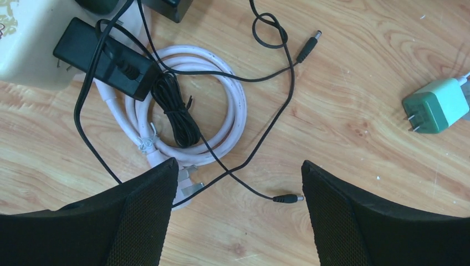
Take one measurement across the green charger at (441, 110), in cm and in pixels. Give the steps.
Physical size ≈ 4.9 cm
Opposite edges: (433, 81), (447, 128)
Apparent size = √((447 − 433)² + (128 − 81)²) = 49 px
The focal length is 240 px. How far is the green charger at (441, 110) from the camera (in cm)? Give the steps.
Distance = focal length × physical size ÷ apparent size = 240 × 4.9 ÷ 49 = 24.0 cm
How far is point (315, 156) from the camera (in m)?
0.23
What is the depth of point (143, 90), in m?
0.16
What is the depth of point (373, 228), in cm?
7.2
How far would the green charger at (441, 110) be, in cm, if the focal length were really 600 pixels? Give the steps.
Distance = focal length × physical size ÷ apparent size = 600 × 4.9 ÷ 49 = 60.0 cm
